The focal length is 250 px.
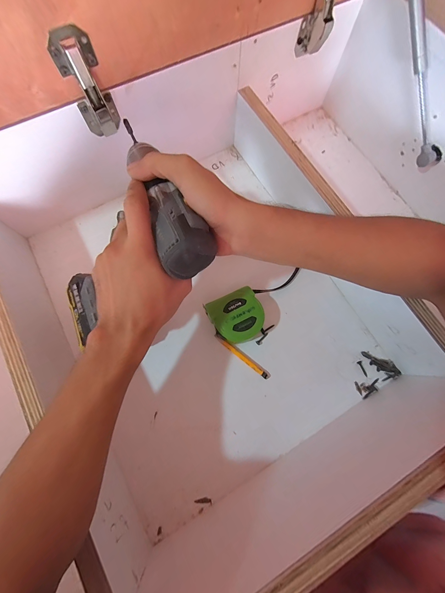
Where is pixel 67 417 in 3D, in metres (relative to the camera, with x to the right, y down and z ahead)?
(-0.130, 0.101, 0.211)

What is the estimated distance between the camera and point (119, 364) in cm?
23.3

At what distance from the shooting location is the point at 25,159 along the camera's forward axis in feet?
1.093

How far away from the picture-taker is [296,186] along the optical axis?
36.7cm

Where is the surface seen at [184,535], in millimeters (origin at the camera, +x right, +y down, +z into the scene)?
(-46, 290, 304)

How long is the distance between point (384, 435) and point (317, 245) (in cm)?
29.4

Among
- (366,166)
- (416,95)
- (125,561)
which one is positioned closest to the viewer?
(125,561)

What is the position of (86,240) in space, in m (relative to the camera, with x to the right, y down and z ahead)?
(-0.228, -0.093, 0.421)

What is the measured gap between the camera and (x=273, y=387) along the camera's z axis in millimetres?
367

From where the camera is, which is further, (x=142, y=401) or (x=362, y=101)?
(x=362, y=101)

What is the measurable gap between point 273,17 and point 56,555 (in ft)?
1.952

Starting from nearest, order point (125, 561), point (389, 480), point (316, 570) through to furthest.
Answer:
point (316, 570)
point (125, 561)
point (389, 480)

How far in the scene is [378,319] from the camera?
14.19 inches

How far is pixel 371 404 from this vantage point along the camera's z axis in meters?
0.362

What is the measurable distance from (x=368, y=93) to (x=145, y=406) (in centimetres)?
60.9

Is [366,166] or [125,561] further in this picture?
[366,166]

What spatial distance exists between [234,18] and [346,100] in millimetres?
263

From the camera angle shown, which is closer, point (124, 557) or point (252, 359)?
point (124, 557)

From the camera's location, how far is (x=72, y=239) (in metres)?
0.423

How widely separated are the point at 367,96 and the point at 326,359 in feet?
1.455

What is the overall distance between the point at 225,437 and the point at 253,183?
423 mm

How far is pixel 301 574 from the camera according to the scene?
182 mm

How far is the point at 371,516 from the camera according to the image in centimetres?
19.3
